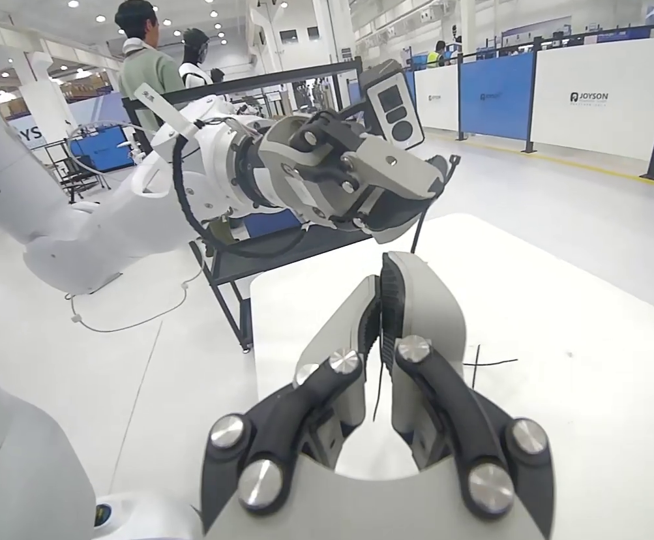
depth to the strap at x=379, y=394	1.3 ft
closest between the spot at pixel x=71, y=83 and the spot at pixel x=484, y=2	The spot at pixel x=484, y=2
the spot at pixel x=68, y=141 range from camera	15.6 ft
distance camera to the spot at pixel x=608, y=177	7.5 ft
the spot at pixel x=503, y=155 depth value	10.9 ft
distance from camera to the spot at pixel x=467, y=229	2.4 ft
